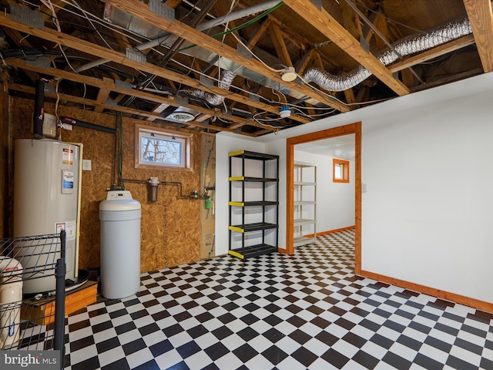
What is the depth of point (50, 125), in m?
2.432
